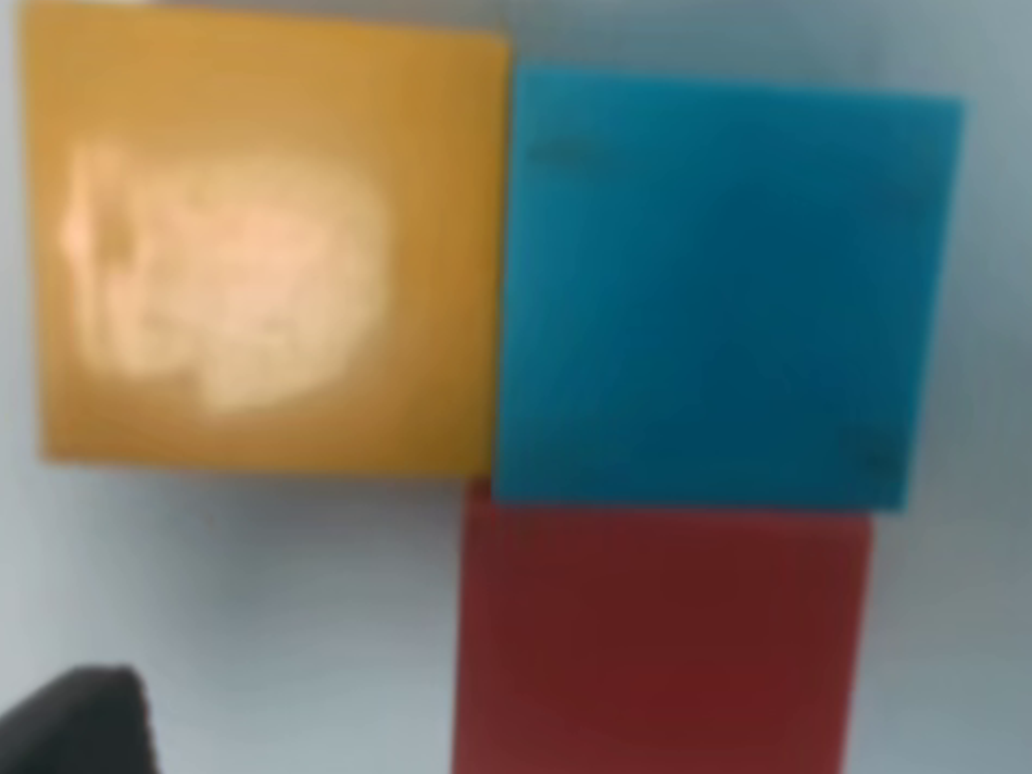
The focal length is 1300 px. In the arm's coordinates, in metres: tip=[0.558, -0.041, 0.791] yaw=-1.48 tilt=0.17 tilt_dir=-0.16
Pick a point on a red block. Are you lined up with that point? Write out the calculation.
Red block: pixel (652, 683)
Where the gripper would land: (663, 651)
Error right in the image ≈ -0.001 m
Error up in the image ≈ -0.003 m
Image right, in the arm's axes = (cos(yaw), sin(yaw)) = (cos(-1.48), sin(-1.48)) = (0.091, -0.996)
Image up, in the arm's axes = (-sin(yaw), cos(yaw)) = (0.996, 0.091)
Move = error right × image right + error up × image up = -0.001 × (0.091, -0.996) + (-0.003) × (0.996, 0.091) = (-0.003, 0.001) m
Target = tip + move = (0.558, -0.041) + (-0.003, 0.001) = (0.555, -0.040) m
Length of the move = √((-0.003)² + 0.001²) = 0.003 m
Lined up (within 0.02 m)? 0.003 < 0.02, so yes
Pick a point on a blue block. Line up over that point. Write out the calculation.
Blue block: pixel (718, 292)
Where the gripper would land: (663, 651)
Error right in the image ≈ 0.005 m
Error up in the image ≈ 0.039 m
Image right, in the arm's axes = (cos(yaw), sin(yaw)) = (cos(-1.48), sin(-1.48)) = (0.091, -0.996)
Image up, in the arm's axes = (-sin(yaw), cos(yaw)) = (0.996, 0.091)
Move = error right × image right + error up × image up = 0.005 × (0.091, -0.996) + 0.039 × (0.996, 0.091) = (0.039, -0.001) m
Target = tip + move = (0.558, -0.041) + (0.039, -0.001) = (0.597, -0.042) m
Length of the move = √(0.039² + (-0.001)²) = 0.039 m
Lined up before moving (within 0.02 m)? 0.039 ≥ 0.02, so no
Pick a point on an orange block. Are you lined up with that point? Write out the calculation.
Orange block: pixel (263, 238)
Where the gripper would land: (663, 651)
Error right in the image ≈ -0.037 m
Error up in the image ≈ 0.044 m
Image right, in the arm's axes = (cos(yaw), sin(yaw)) = (cos(-1.48), sin(-1.48)) = (0.091, -0.996)
Image up, in the arm's axes = (-sin(yaw), cos(yaw)) = (0.996, 0.091)
Move = error right × image right + error up × image up = -0.037 × (0.091, -0.996) + 0.044 × (0.996, 0.091) = (0.040, 0.041) m
Target = tip + move = (0.558, -0.041) + (0.040, 0.041) = (0.598, 0.000) m
Length of the move = √(0.040² + 0.041²) = 0.057 m
Lined up (within 0.02 m)? 0.057 ≥ 0.02, so no
